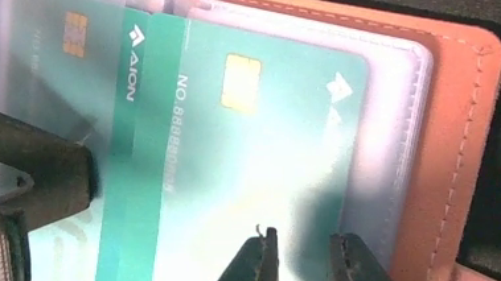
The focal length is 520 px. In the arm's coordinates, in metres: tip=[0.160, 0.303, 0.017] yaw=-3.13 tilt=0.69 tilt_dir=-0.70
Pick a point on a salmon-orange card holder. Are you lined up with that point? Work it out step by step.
Salmon-orange card holder: at (464, 135)
Going straight down, the gripper lands at: (310, 259)
Gap right in the picture ≈ 0.027 m
Gap up in the picture ≈ 0.026 m
Picture right, in the arm's axes = (cos(yaw), sin(yaw)) = (cos(-3.13), sin(-3.13)) = (-1.000, -0.012)
Picture up, in the arm's axes = (-sin(yaw), cos(yaw)) = (0.012, -1.000)
Move = gap right × picture right + gap up × picture up = 0.027 × (-1.000, -0.012) + 0.026 × (0.012, -1.000) = (-0.027, -0.026) m
Target = tip + move = (0.160, 0.303) + (-0.027, -0.026) = (0.133, 0.277) m
Distance to move = √((-0.027)² + (-0.026)²) = 0.037 m
Lined up (within 0.02 m)? 0.037 ≥ 0.02, so no
